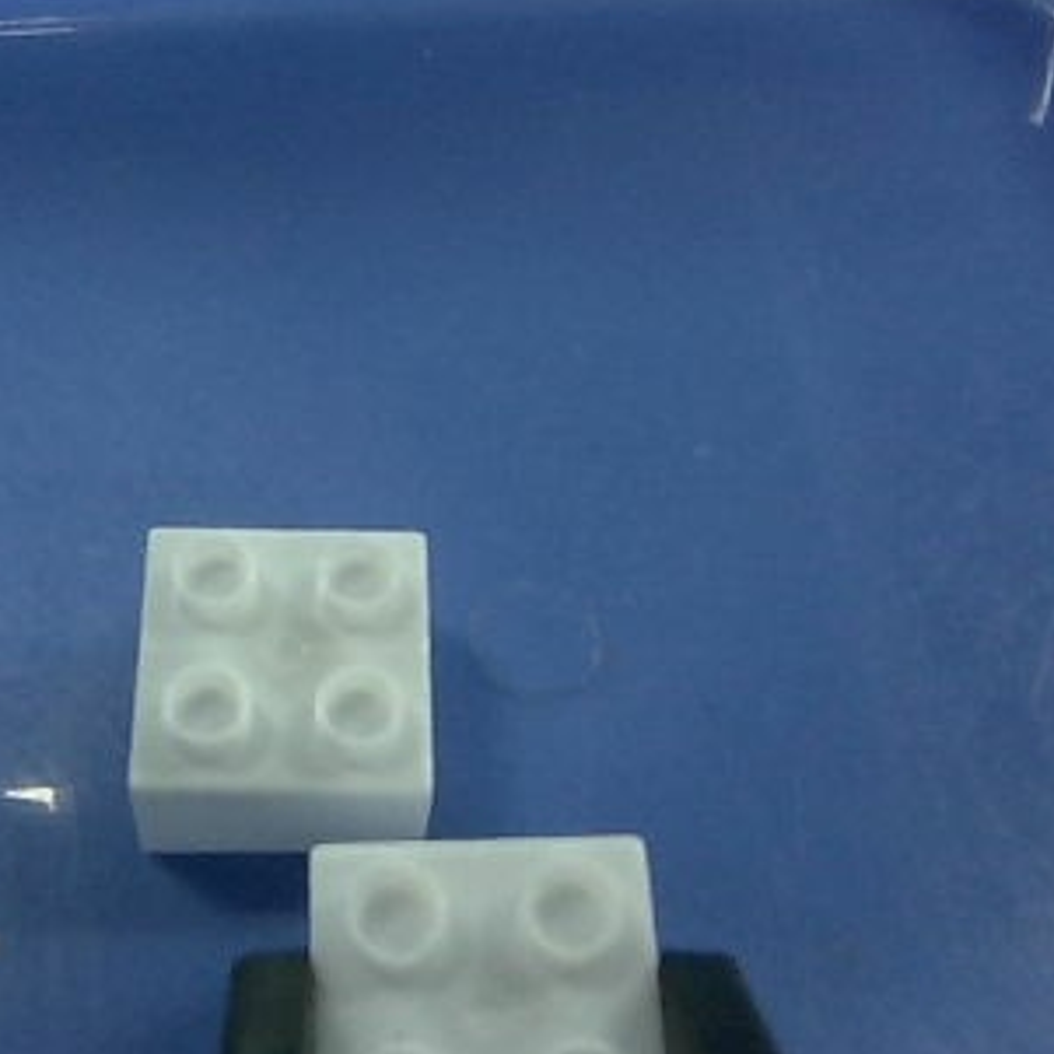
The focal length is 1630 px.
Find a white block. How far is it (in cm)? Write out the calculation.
Position in the image: (281, 712)
Endpoints: (281, 534), (281, 849)
Apparent size = 849 − 534 = 315 px
Real size ≈ 3.5 cm
Distance = focal length × real size / apparent size = 1630 × 3.5 / 315 = 18.1 cm
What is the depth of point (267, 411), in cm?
22.1
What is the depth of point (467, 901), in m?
0.152
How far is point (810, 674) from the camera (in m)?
0.203
